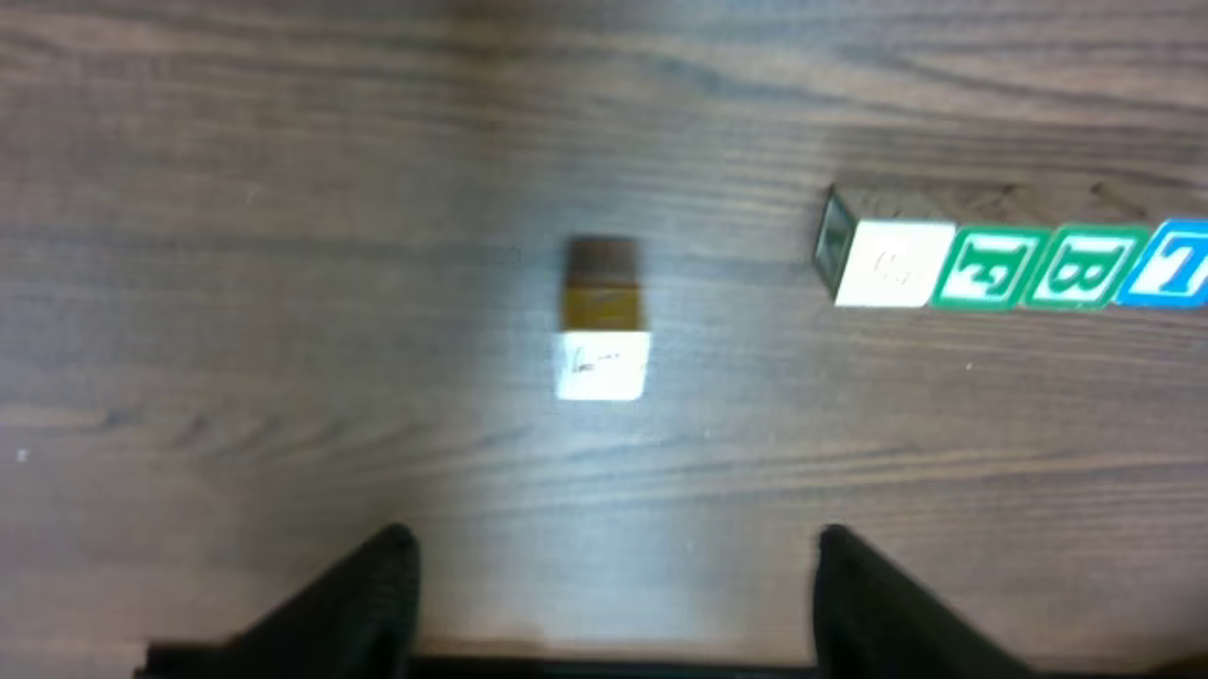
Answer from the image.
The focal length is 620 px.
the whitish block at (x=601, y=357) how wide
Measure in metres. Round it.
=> Best guess: 0.03 metres.
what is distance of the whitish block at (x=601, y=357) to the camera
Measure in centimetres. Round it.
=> I'd say 21 centimetres.
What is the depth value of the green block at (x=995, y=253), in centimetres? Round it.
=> Close to 19 centimetres.
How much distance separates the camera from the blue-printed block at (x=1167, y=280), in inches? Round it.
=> About 8 inches from the camera.
